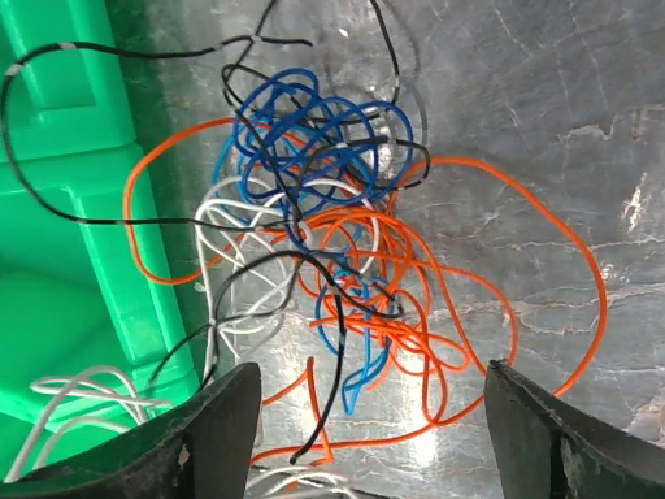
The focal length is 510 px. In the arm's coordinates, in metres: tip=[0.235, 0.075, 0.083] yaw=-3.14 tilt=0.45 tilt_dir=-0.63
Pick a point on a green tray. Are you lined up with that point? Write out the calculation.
Green tray: at (70, 107)
Where the gripper would land: (434, 260)
Error right in the image ≈ -0.121 m
Error up in the image ≈ 0.059 m
Image right, in the arm's axes = (cos(yaw), sin(yaw)) = (cos(-3.14), sin(-3.14)) = (-1.000, -0.002)
Image up, in the arm's axes = (-sin(yaw), cos(yaw)) = (0.002, -1.000)
Move = error right · image right + error up · image up = -0.121 · (-1.000, -0.002) + 0.059 · (0.002, -1.000) = (0.121, -0.059) m
Target = tip + move = (0.235, 0.075) + (0.121, -0.059) = (0.356, 0.016) m
Distance to move = √(0.121² + (-0.059)²) = 0.135 m
Lined up (within 0.02 m)? 0.135 ≥ 0.02, so no
